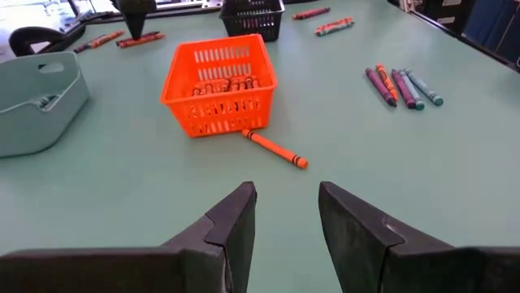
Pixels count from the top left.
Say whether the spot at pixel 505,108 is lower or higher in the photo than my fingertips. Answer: higher
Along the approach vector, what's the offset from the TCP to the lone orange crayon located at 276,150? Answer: roughly 0.195m
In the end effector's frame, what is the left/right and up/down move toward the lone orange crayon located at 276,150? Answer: right: 0.006m / down: 0.052m
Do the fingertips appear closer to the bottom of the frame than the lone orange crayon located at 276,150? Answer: yes
